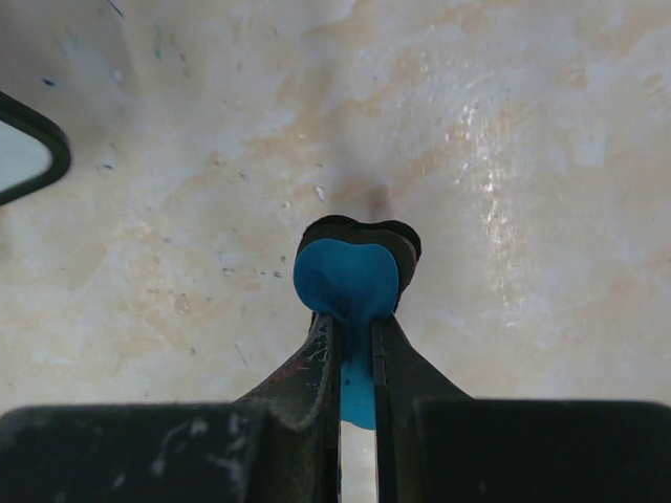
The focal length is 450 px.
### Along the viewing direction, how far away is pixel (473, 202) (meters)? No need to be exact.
0.18 m

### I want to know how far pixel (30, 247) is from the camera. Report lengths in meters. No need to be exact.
0.20 m

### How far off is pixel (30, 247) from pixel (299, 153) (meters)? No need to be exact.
0.12 m

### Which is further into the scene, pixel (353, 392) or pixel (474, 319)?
pixel (474, 319)

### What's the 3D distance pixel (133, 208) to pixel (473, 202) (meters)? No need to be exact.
0.14 m

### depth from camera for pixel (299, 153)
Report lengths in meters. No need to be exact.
0.18 m

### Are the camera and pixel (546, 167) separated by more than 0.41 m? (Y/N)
N

